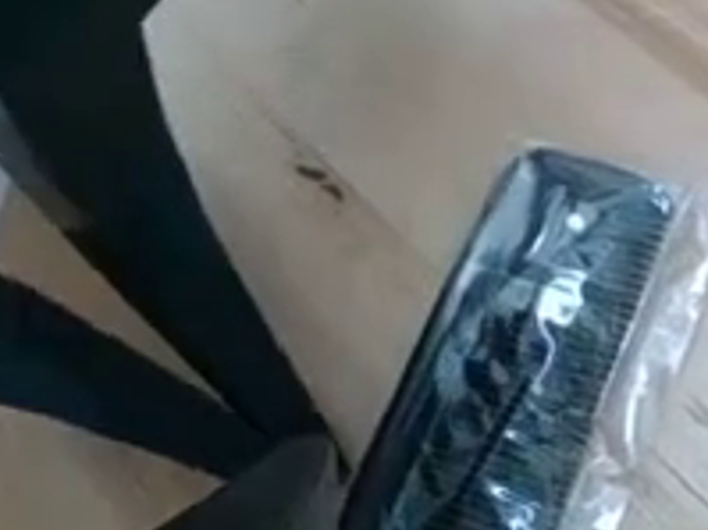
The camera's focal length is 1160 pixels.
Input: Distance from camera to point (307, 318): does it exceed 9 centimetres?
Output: Yes
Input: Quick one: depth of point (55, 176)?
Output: 14.0 centimetres
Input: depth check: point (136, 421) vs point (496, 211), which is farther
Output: Point (496, 211)
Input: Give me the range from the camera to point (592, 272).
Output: 17.3 centimetres
